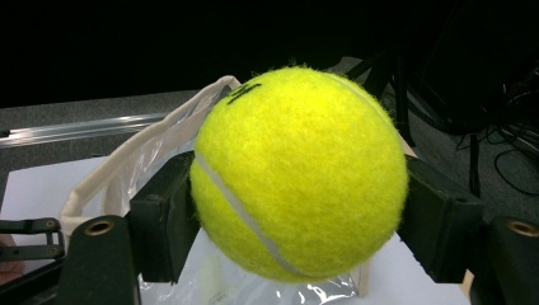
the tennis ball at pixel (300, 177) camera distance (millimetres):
65
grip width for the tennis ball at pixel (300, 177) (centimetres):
6
